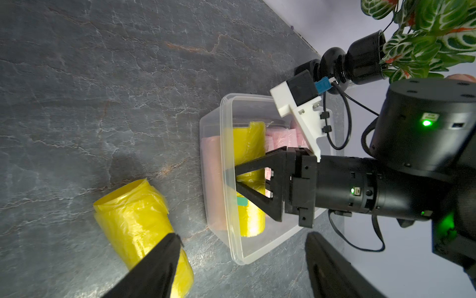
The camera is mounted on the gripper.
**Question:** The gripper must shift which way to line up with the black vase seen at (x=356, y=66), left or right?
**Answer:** The black vase seen at (x=356, y=66)? right.

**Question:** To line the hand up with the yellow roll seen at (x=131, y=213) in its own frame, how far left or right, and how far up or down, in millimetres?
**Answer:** Shift 107 millimetres left and 42 millimetres down.

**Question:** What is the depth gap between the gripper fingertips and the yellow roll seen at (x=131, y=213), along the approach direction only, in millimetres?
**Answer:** I'd say 57 millimetres.

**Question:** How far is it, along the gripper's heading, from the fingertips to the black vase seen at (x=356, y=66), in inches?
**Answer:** Roughly 12.7 inches.

